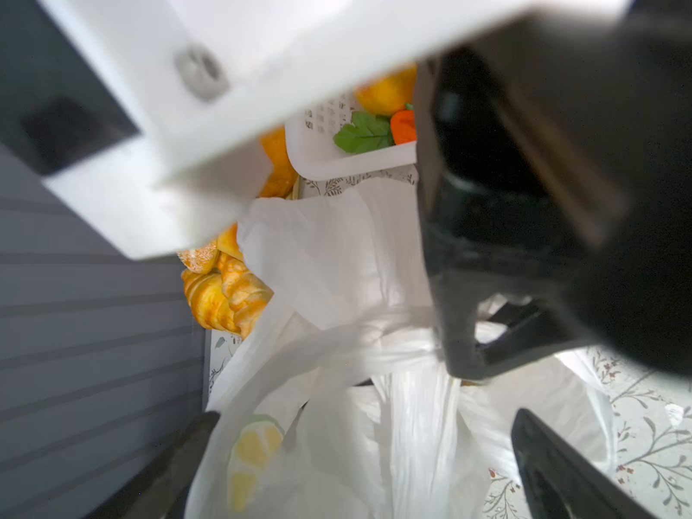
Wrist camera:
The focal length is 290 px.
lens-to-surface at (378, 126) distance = 28.7 cm
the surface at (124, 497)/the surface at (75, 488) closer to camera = the surface at (124, 497)
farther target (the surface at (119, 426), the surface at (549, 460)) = the surface at (119, 426)
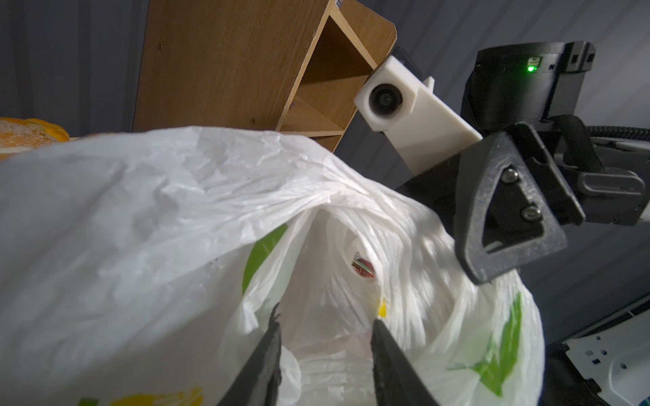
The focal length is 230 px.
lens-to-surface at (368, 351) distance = 11.7 cm
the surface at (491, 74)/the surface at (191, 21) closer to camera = the surface at (491, 74)
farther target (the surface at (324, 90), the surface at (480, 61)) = the surface at (324, 90)
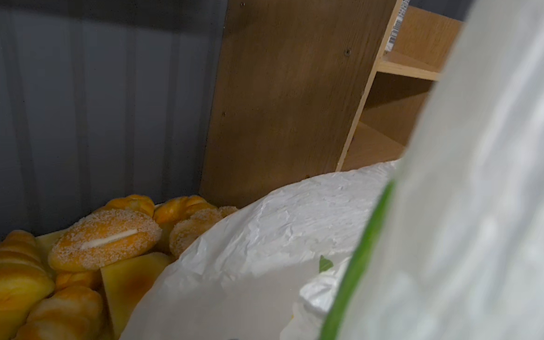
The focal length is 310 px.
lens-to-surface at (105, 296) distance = 36.1 cm
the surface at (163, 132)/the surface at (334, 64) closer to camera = the surface at (334, 64)
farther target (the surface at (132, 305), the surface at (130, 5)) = the surface at (130, 5)
